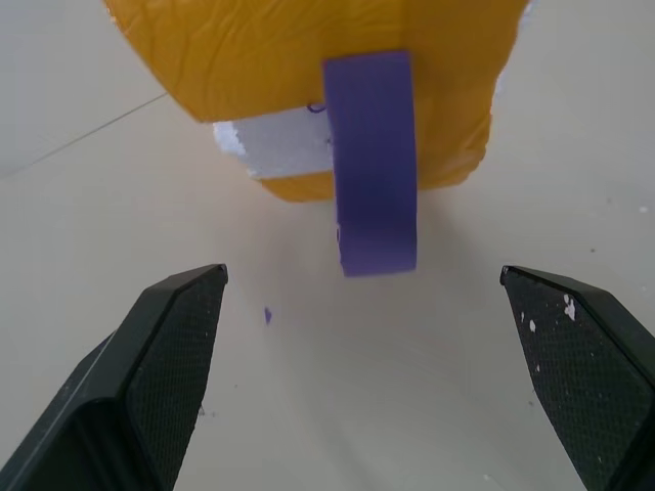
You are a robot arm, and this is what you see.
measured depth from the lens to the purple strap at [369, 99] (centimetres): 9
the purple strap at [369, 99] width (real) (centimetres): 2
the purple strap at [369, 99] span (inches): 2
